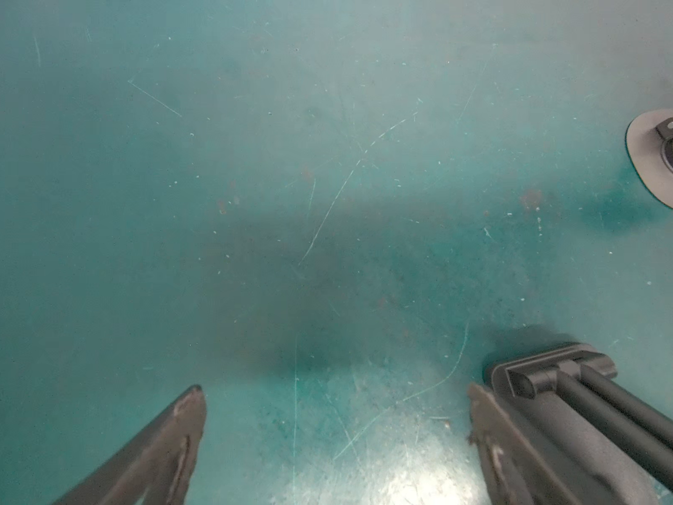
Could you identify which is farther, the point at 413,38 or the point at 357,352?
the point at 413,38

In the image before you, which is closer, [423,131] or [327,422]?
[327,422]

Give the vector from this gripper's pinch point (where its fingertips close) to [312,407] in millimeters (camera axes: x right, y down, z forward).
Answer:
(-13, 36, 72)

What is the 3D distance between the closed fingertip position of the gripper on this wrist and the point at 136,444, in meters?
0.054

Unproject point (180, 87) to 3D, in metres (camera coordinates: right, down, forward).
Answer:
(-0.119, -0.118, 0.214)

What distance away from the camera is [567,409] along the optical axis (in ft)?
0.550

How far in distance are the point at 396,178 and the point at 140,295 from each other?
184 mm

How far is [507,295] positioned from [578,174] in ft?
0.351

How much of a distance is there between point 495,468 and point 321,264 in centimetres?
12.8

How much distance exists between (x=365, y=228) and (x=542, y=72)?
19.6cm

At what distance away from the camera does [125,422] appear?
0.163 meters

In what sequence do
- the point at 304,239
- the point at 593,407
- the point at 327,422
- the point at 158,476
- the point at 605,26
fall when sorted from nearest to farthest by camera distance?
the point at 158,476 < the point at 593,407 < the point at 327,422 < the point at 304,239 < the point at 605,26

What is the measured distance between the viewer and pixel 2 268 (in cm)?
18.0

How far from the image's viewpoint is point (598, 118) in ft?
0.720

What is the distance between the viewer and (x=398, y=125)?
0.212m

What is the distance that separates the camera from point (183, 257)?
0.608 feet

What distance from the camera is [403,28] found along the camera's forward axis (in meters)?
0.234

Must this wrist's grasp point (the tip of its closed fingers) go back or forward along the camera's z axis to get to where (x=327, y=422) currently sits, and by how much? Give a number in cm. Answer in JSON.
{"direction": "forward", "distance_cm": 7.1}

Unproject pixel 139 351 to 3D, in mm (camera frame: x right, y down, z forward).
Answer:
(-118, 55, 172)

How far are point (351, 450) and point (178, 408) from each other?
116mm

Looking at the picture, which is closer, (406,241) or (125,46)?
(406,241)

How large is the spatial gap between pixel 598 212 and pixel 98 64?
38.9 cm

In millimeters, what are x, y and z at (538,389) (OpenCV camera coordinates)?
(105, 67, 150)

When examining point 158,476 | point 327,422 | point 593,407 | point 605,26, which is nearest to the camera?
point 158,476

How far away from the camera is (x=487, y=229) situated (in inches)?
7.72

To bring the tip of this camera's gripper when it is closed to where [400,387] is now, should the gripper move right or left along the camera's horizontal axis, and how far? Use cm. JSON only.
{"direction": "right", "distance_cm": 3.9}

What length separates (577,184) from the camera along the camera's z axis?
20.6 centimetres
